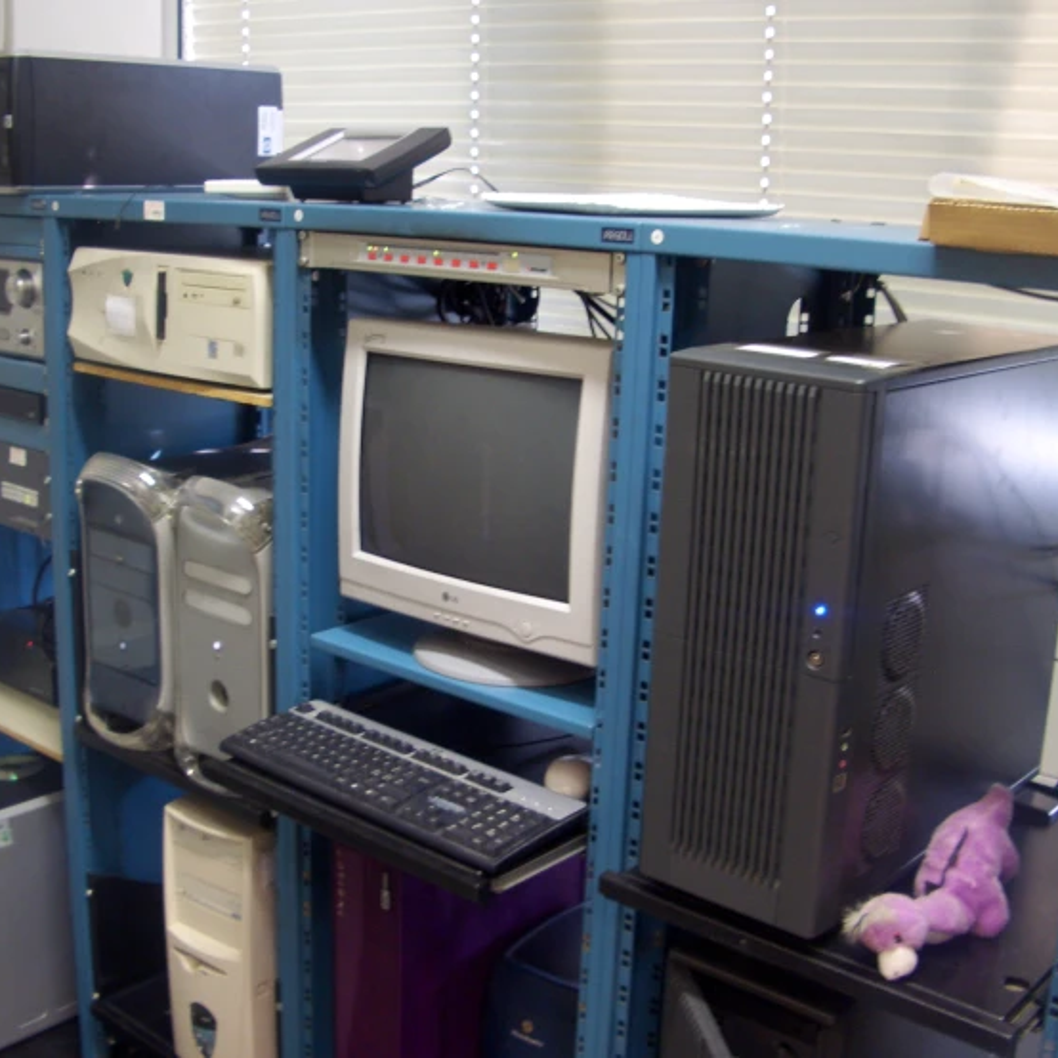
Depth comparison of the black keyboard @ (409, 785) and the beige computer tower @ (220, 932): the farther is the beige computer tower.
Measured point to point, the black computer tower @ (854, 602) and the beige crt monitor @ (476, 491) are 1.9 ft apart.
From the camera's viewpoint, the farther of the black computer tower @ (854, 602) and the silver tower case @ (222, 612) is the silver tower case.
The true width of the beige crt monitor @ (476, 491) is 1.3 ft.
